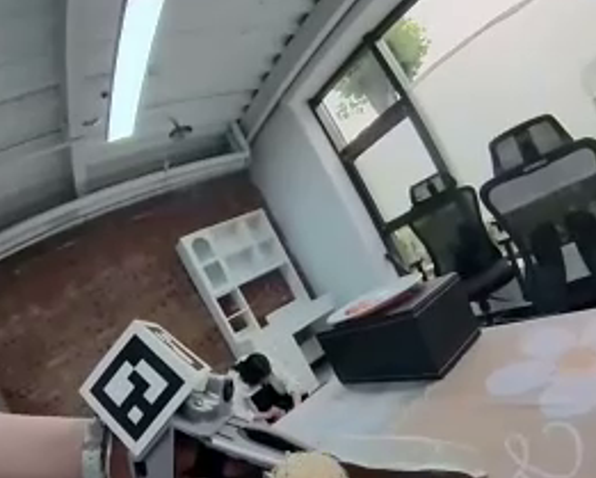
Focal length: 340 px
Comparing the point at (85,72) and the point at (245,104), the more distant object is the point at (245,104).
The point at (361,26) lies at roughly 272 cm from the camera.
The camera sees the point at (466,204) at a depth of 228 cm.
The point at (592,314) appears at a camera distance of 32 cm.
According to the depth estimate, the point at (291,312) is 356 cm from the camera.
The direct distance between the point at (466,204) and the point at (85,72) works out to 265 cm.
